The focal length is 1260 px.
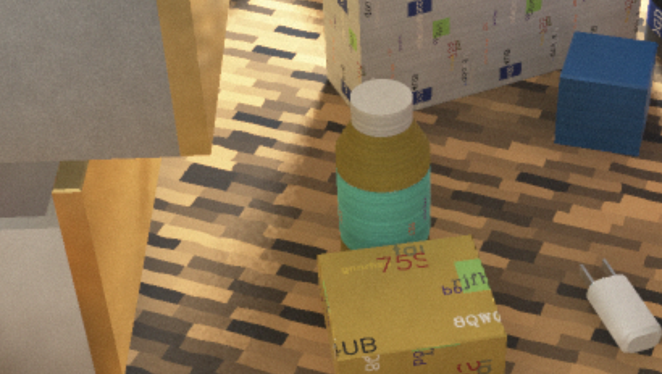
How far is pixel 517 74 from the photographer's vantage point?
779 mm

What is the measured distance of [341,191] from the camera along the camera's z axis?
628mm

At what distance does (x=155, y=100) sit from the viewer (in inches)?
19.28

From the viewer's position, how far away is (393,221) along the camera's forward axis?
624 millimetres

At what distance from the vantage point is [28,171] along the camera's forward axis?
27.95 inches

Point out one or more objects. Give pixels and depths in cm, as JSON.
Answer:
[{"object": "plug", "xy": [622, 310], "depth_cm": 60.1}, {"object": "box", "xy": [410, 316], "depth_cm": 58.9}]

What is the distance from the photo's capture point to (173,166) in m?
0.731

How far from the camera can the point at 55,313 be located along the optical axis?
1.844 ft
